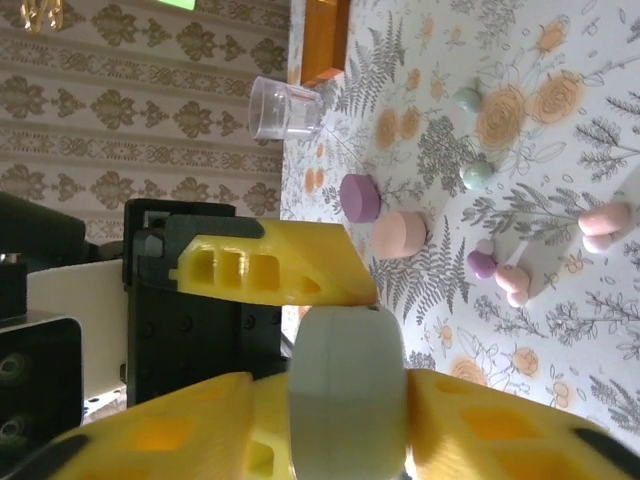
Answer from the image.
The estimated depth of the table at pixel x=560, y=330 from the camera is 22.4 cm.
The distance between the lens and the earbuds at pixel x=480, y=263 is 26.5 cm.
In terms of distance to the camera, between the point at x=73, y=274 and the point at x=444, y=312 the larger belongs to the point at x=444, y=312.
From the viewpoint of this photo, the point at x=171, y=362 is 15.2 cm away.
